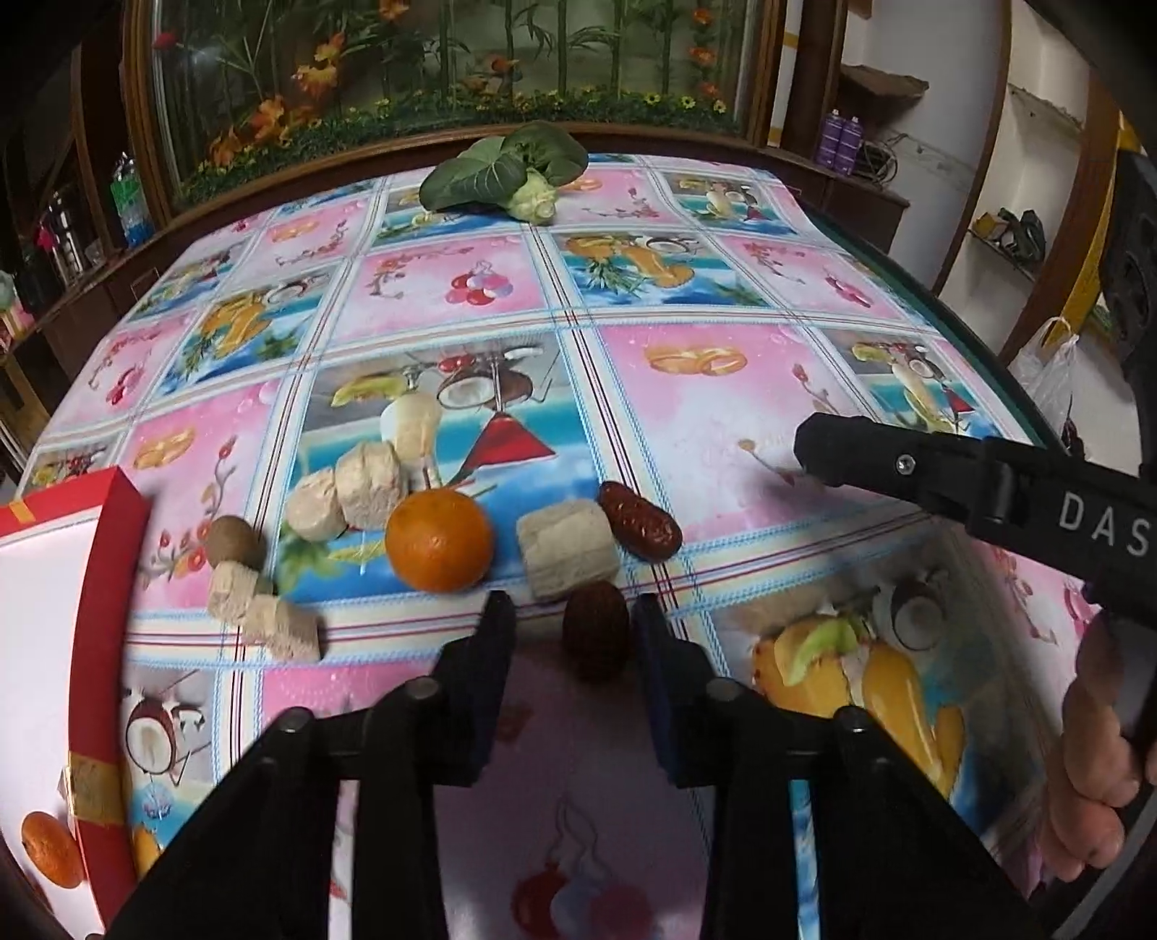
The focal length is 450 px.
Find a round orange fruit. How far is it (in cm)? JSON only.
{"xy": [440, 540], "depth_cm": 11.3}
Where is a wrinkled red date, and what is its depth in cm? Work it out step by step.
Pixel: (644, 530)
Endpoints: (597, 499), (677, 550)
Size in pixels = sqrt((677 - 597)^2 + (550 - 499)^2) = 95 px
Actual size: about 3.0 cm
Distance from the camera = focal length * actual size / size in pixels = 450 * 3.0 / 95 = 14.2 cm
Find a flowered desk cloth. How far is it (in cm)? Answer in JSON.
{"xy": [652, 340], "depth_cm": 21.0}
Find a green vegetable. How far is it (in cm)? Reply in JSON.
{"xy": [515, 171], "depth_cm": 28.0}
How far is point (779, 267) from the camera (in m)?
0.293
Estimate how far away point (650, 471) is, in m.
0.161
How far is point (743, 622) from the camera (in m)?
0.127
